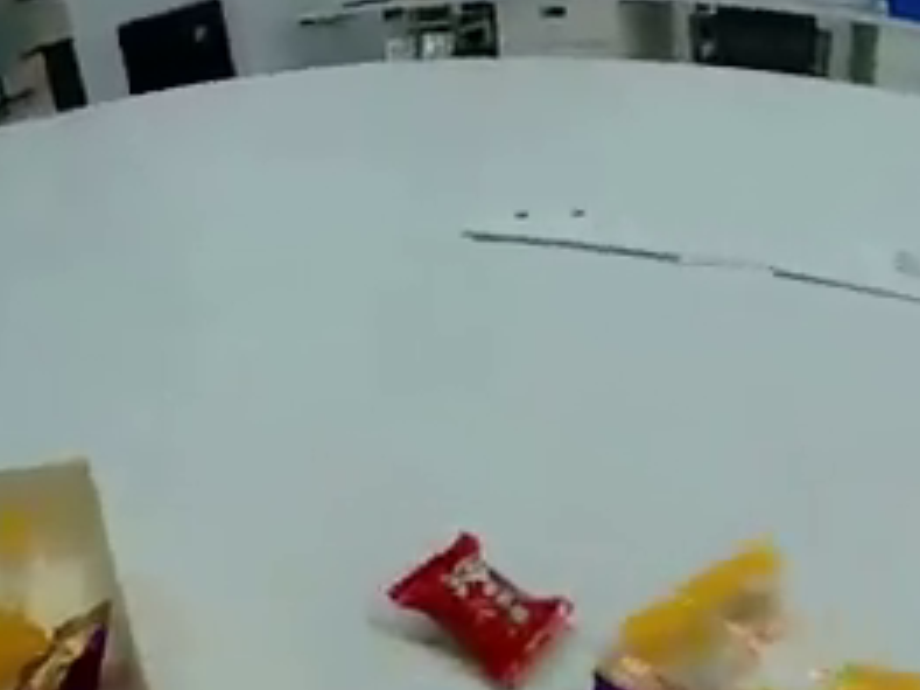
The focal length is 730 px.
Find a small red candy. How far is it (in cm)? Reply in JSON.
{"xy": [505, 628], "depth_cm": 18.5}
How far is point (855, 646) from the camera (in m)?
0.178
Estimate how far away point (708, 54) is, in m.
2.660
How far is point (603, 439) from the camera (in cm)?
25.7
